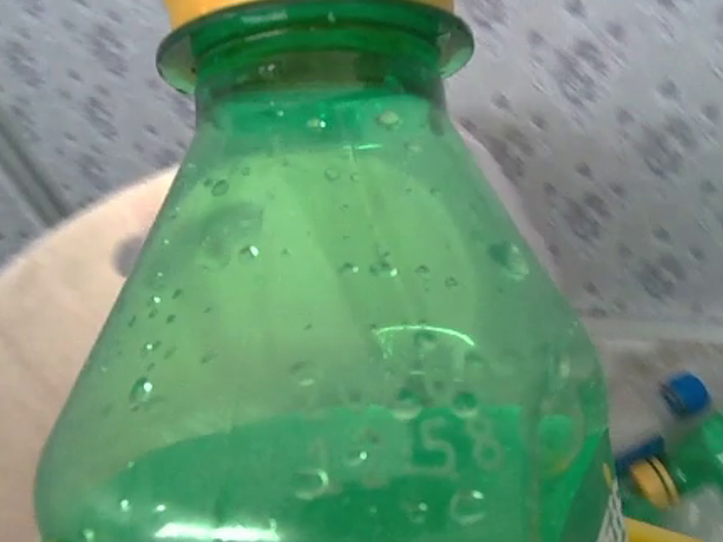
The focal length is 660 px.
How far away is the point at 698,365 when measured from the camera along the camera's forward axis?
1.725 ft

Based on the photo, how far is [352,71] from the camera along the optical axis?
0.072 meters

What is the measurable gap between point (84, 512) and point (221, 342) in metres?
0.018

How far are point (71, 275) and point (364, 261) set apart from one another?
1.125ft

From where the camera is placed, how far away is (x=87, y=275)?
36.9 cm

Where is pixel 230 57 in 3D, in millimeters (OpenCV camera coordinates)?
(-14, -23, 72)

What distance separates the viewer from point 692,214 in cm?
51.1

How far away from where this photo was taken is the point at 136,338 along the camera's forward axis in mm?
60

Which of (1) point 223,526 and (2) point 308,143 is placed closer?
(1) point 223,526

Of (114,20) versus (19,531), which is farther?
(114,20)

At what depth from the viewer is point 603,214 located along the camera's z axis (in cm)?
54.0

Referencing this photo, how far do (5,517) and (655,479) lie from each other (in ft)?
1.259

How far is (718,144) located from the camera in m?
0.466

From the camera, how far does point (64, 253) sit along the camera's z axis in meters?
0.358

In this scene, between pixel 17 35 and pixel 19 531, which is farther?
pixel 17 35

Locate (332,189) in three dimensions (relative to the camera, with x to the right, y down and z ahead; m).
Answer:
(-0.003, -0.008, 0.065)

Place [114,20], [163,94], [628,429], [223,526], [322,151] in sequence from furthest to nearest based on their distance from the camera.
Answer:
1. [163,94]
2. [114,20]
3. [628,429]
4. [322,151]
5. [223,526]

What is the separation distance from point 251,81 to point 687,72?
44.8cm

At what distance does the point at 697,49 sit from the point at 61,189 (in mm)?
669

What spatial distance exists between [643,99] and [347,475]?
1.573 feet

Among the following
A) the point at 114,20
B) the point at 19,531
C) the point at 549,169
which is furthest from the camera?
the point at 114,20

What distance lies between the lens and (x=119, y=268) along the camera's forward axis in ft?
1.250

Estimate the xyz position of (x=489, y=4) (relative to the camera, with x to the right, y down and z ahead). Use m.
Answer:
(0.088, -0.183, 0.455)
